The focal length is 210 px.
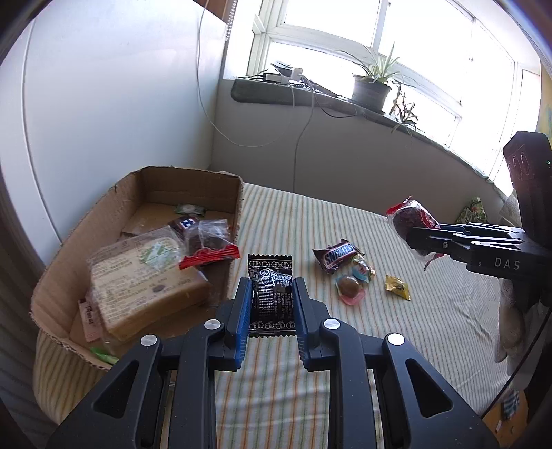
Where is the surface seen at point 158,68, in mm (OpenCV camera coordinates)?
(-197, -279, 251)

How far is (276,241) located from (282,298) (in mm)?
175

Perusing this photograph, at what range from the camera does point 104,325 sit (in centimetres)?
11.5

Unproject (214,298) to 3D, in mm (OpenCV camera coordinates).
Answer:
(-56, 68, 195)

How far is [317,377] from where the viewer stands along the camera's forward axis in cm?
15.3

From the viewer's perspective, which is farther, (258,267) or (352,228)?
(352,228)

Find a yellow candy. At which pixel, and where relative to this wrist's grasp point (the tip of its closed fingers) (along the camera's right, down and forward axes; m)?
(398,287), offset (0.174, 0.045, 0.115)

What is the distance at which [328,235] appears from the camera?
318 millimetres

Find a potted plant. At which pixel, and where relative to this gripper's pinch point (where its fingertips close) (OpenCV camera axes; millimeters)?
[373, 90], offset (337, -496, 405)

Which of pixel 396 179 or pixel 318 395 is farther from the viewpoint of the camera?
pixel 396 179

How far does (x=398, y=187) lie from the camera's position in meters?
0.702

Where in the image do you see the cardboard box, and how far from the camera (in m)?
(193, 180), 0.283 m

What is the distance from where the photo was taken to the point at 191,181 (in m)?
0.283

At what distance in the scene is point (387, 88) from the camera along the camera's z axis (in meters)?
0.521

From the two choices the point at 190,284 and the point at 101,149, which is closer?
the point at 190,284

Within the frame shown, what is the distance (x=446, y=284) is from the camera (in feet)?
0.887

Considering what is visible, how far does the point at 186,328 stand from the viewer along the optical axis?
0.542 feet

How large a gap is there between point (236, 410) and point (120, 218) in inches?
10.23

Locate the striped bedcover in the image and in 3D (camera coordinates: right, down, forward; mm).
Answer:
[431, 328], at (216, 134, 202)

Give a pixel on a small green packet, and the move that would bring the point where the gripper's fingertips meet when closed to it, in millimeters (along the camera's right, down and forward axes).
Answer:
[188, 208], offset (-120, -65, 160)

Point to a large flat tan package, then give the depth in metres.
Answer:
(145, 290), 0.149 metres

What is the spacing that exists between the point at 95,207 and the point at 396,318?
15.20 inches

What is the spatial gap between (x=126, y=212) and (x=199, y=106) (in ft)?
1.271
